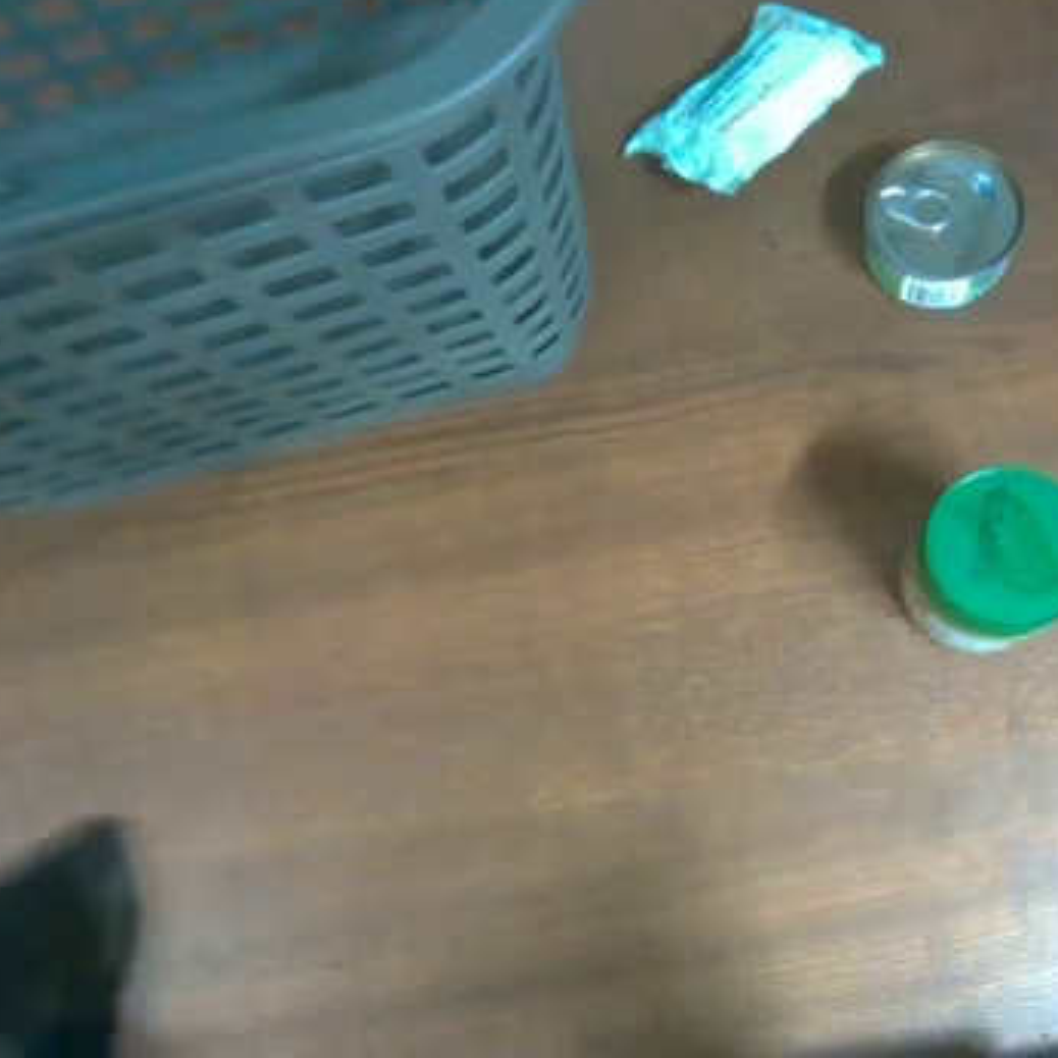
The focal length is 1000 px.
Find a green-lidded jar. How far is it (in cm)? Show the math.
Location: (1004, 554)
Endpoints: (1006, 466), (1006, 646)
Apparent size = 646 - 466 = 180 px
Actual size ≈ 7.2 cm
Depth = focal length · actual size / apparent size = 1000 · 7.2 / 180 = 40.0 cm
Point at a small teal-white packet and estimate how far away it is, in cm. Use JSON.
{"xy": [756, 96], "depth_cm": 50.6}
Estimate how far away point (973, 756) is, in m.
0.449
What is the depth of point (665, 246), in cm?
53.2
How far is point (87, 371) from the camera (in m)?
0.357
